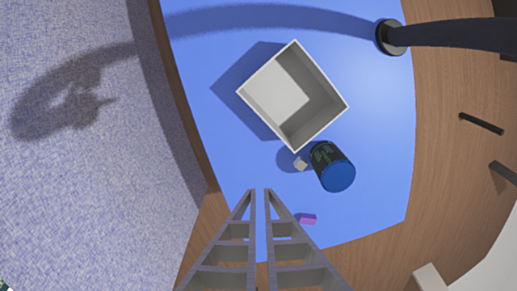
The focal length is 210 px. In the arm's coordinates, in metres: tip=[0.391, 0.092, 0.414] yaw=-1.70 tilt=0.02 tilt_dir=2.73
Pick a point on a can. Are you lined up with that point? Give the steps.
Can: pixel (332, 166)
Spot straight below the gripper: (258, 94)
Gap right in the picture ~ 0.132 m
Gap up in the picture ~ -0.116 m
Picture right, in the arm's axes = (cos(yaw), sin(yaw)) = (cos(-1.70), sin(-1.70)) = (-0.129, -0.992)
Picture up, in the arm's axes = (-sin(yaw), cos(yaw)) = (0.992, -0.129)
Move = gap right * picture right + gap up * picture up = 0.132 * (-0.129, -0.992) + (-0.116) * (0.992, -0.129) = (-0.132, -0.116) m
New position = tip + move = (0.391, 0.092) + (-0.132, -0.116) = (0.259, -0.024) m
Distance to move = sqrt((-0.132)**2 + (-0.116)**2) = 0.176 m
Lined up (within 0.02 m)? 0.176 >= 0.02, so no
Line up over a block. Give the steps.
Block: pixel (300, 163)
Spot straight below the gripper: (258, 94)
Gap right in the picture ~ 0.089 m
Gap up in the picture ~ -0.152 m
Picture right, in the arm's axes = (cos(yaw), sin(yaw)) = (cos(-1.70), sin(-1.70)) = (-0.129, -0.992)
Picture up, in the arm's axes = (-sin(yaw), cos(yaw)) = (0.992, -0.129)
Move = gap right * picture right + gap up * picture up = 0.089 * (-0.129, -0.992) + (-0.152) * (0.992, -0.129) = (-0.162, -0.069) m
New position = tip + move = (0.391, 0.092) + (-0.162, -0.069) = (0.229, 0.023) m
Distance to move = sqrt((-0.162)**2 + (-0.069)**2) = 0.176 m
Lined up to begin with (within 0.02 m)? 0.176 >= 0.02, so no
